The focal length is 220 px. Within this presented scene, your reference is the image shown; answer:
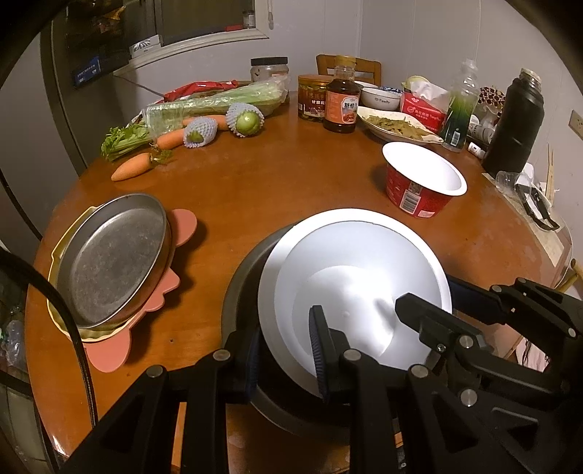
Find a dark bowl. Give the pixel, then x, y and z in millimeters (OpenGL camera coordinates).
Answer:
(240, 291), at (-28, -21, -125)

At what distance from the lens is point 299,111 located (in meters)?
0.405

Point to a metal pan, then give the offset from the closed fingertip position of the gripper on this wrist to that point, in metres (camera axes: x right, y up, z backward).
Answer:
(113, 259), offset (-0.163, 0.031, -0.029)

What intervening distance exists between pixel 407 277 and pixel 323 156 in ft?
0.778

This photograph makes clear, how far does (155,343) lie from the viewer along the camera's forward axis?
0.143m

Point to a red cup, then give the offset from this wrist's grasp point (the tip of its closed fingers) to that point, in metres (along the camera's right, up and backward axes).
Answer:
(419,186), offset (0.129, 0.103, -0.057)

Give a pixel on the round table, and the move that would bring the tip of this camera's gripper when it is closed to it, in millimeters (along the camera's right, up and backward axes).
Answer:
(291, 189), offset (3, 110, -122)

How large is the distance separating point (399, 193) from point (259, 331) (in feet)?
0.680

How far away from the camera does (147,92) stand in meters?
0.832

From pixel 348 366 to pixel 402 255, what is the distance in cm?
8.6

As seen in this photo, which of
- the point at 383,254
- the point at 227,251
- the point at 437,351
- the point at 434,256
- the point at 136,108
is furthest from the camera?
the point at 136,108

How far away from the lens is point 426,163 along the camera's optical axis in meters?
0.234

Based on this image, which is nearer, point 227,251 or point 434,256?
point 434,256

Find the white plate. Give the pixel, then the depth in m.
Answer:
(353,291), 0.146 m

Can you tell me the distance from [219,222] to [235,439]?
19.5cm

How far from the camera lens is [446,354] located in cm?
7.4

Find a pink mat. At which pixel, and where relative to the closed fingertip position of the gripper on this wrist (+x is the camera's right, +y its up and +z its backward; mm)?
(110,354), offset (-126, -36, 22)

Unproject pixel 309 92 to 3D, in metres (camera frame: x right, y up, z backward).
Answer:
(0.039, 0.317, -0.351)

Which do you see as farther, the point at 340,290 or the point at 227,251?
the point at 227,251

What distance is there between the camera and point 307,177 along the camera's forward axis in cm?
26.9

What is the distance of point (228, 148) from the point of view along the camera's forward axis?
12.83 inches

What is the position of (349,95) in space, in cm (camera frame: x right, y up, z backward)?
(10.2, 27.0, -30.0)

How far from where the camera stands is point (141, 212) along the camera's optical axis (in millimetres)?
182
